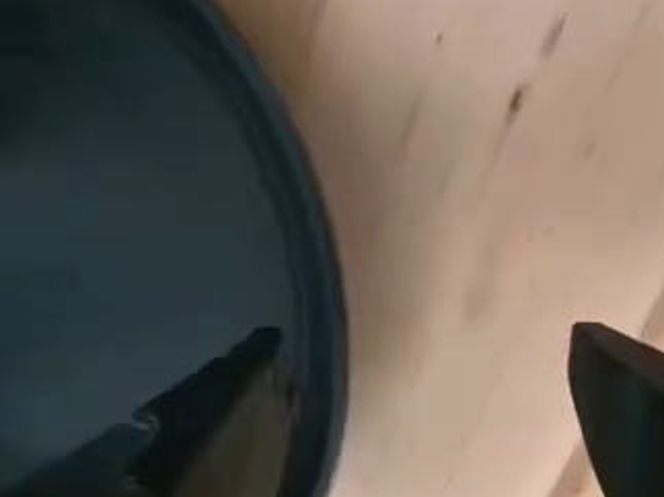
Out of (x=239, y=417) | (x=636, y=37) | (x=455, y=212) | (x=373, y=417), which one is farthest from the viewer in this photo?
(x=373, y=417)

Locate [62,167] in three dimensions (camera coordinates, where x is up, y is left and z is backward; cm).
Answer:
(1.9, 6.4, -16.2)

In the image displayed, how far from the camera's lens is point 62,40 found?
0.149 metres

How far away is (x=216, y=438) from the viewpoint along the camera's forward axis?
0.072m

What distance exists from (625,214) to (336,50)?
2.54 inches

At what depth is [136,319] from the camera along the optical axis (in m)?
0.166

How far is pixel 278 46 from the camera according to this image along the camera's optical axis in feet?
0.443

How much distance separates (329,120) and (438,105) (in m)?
0.023

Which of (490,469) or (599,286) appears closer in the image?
(599,286)

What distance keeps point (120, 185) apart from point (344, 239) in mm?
55

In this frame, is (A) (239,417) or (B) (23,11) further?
(B) (23,11)

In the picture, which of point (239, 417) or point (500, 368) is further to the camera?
point (500, 368)

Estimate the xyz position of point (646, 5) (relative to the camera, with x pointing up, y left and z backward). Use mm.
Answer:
(42, -54, -111)

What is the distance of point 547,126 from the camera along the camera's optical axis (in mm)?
123

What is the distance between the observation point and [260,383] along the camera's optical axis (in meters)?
0.088

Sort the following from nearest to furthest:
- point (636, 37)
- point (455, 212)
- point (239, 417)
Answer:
point (239, 417) → point (636, 37) → point (455, 212)

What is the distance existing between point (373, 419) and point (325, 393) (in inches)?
0.93

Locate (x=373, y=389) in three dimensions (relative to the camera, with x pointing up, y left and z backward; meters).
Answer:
(-0.032, -0.010, -0.153)

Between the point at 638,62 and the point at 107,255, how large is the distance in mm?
124

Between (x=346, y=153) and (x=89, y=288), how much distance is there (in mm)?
77

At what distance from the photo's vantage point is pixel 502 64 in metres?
0.122

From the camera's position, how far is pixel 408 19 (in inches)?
4.92

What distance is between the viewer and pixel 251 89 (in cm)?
13.0
